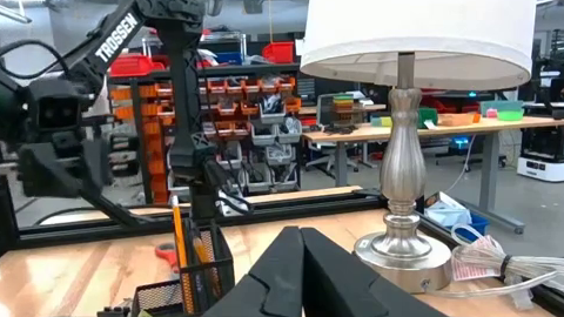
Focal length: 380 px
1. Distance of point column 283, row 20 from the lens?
Roughly 5.211 metres
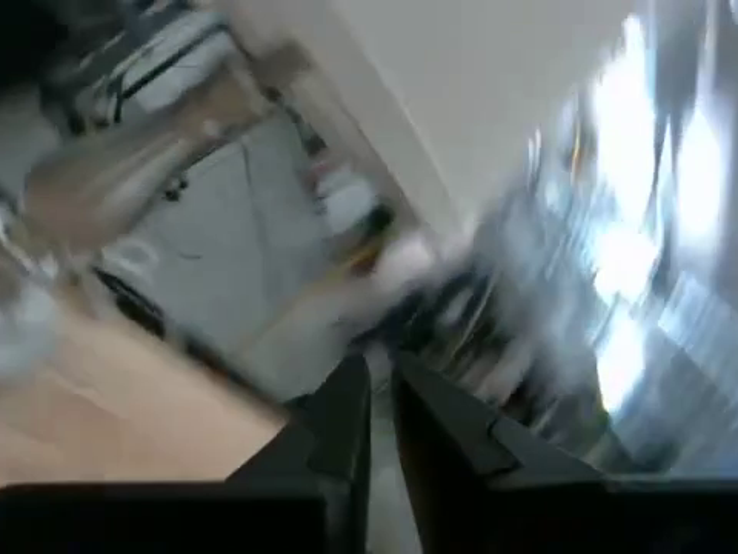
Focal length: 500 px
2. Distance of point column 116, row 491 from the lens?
Roughly 0.034 metres
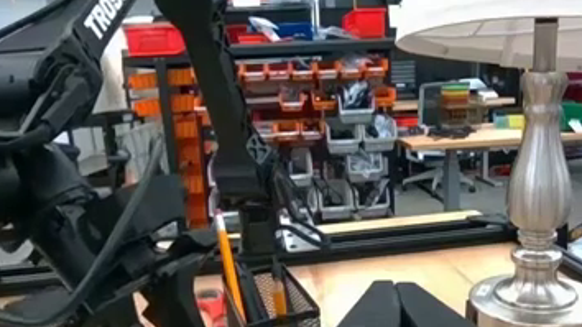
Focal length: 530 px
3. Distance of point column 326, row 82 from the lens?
Roughly 2.278 metres
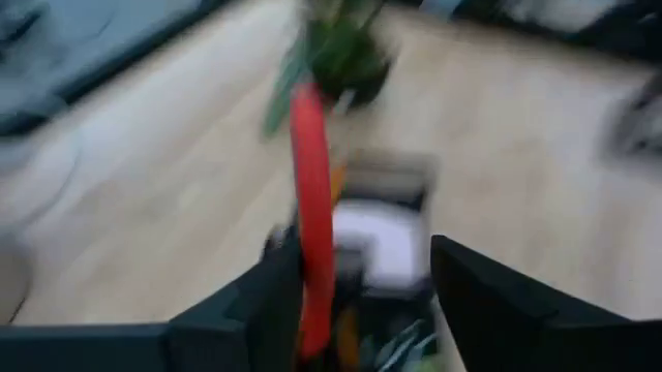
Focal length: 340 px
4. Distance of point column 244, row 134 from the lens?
Roughly 0.347 metres
